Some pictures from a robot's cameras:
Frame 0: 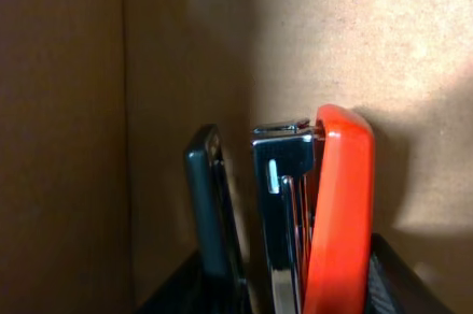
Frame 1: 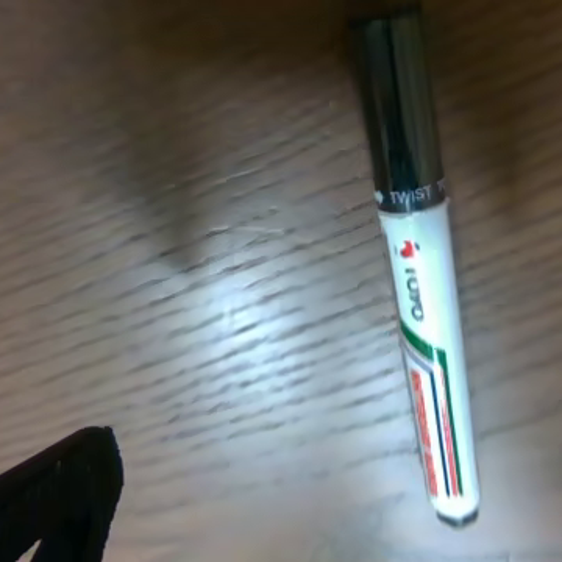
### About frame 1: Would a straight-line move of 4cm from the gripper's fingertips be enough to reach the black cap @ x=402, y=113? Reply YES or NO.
NO

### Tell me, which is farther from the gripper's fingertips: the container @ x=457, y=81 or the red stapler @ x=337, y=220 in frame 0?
the container

